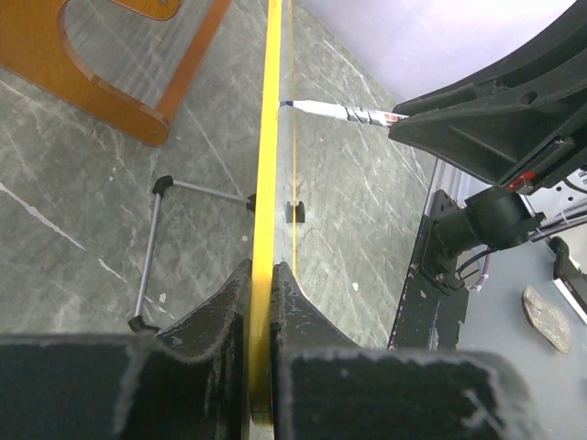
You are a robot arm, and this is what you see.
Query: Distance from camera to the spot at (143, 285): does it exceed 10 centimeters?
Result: yes
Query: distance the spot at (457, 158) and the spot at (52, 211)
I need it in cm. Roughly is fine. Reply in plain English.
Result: Straight-line distance, the spot at (457, 158) to the spot at (52, 211): 32 centimeters.
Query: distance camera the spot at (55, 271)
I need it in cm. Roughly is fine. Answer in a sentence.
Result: Seen from the camera, the spot at (55, 271) lies at a depth of 30 centimeters.
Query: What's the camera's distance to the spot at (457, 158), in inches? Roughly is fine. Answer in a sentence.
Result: The spot at (457, 158) is at a depth of 11 inches.
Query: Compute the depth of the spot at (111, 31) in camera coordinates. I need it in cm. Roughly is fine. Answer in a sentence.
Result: The camera sees the spot at (111, 31) at a depth of 43 centimeters.
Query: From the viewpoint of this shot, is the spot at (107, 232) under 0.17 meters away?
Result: no
